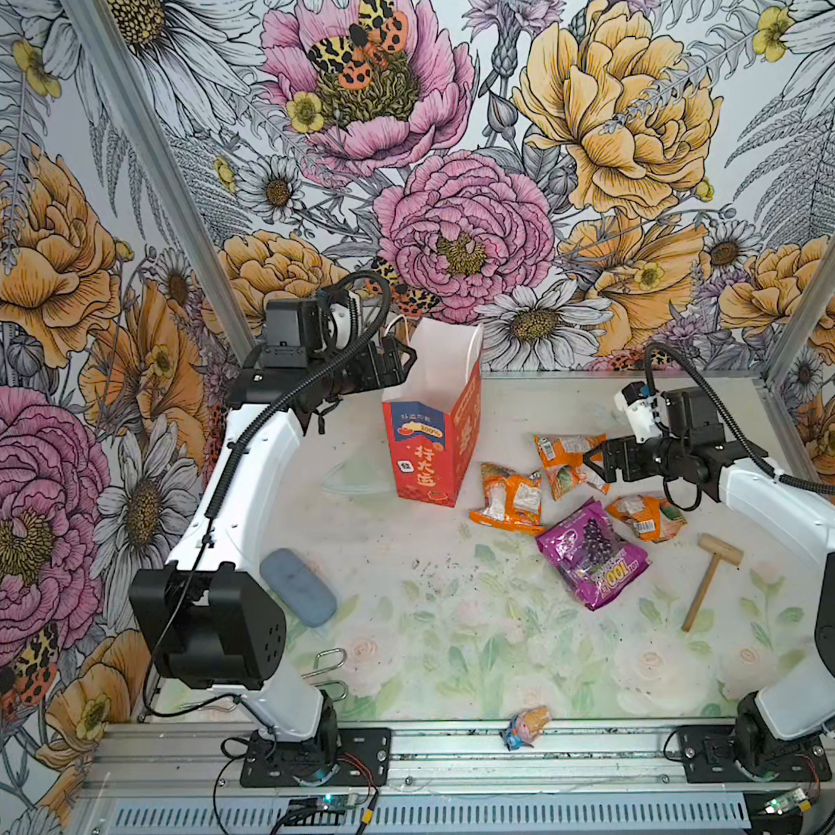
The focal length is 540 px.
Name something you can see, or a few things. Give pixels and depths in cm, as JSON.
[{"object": "wooden mallet", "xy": [721, 550], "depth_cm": 94.2}, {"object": "blue grey oval sponge", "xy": [316, 604], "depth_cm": 87.9}]
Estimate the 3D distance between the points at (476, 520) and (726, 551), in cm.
44.2
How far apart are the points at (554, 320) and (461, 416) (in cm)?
40.7
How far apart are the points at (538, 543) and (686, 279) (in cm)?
60.8
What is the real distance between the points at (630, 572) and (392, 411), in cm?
45.8
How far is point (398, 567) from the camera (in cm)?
94.8
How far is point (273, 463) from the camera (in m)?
0.54
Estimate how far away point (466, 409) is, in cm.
88.3
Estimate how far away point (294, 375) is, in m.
0.58
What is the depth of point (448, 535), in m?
0.98
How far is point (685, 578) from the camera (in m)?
0.93
